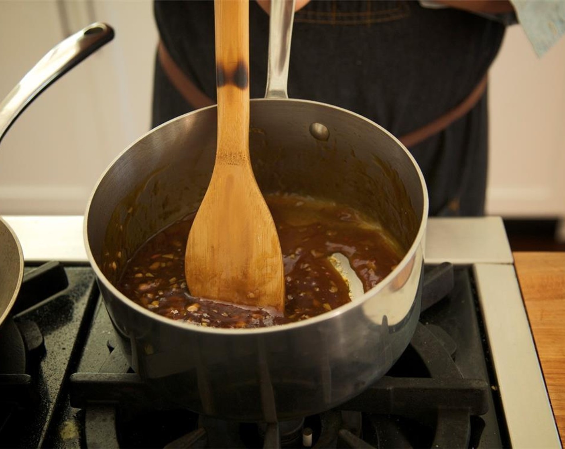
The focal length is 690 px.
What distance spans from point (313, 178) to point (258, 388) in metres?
0.35

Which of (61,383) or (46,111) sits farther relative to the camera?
(46,111)

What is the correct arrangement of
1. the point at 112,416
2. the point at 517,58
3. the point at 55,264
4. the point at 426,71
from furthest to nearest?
the point at 517,58, the point at 426,71, the point at 55,264, the point at 112,416

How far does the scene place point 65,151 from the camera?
182 centimetres

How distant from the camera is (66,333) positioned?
2.08ft

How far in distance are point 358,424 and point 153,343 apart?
0.20 meters

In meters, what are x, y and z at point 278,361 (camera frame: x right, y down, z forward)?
(0.00, 0.09, 0.44)

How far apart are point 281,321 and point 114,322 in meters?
0.16

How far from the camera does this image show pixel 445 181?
3.73 feet

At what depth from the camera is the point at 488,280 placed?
0.67m

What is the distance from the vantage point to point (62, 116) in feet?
5.74

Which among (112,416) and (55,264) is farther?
(55,264)

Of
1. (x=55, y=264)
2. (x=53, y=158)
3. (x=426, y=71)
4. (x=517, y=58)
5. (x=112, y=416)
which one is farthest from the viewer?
(x=53, y=158)

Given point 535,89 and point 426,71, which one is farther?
point 535,89

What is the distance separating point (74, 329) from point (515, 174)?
142 centimetres

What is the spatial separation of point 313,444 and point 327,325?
7.1 inches

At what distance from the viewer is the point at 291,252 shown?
697 millimetres

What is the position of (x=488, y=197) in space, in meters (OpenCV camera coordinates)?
(0.55, -0.07, 1.84)

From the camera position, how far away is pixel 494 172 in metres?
1.80

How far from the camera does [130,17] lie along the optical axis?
155 centimetres

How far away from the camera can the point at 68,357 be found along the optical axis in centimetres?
61

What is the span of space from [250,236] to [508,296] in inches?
10.0

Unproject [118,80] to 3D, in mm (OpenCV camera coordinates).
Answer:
(-398, -351, 1672)
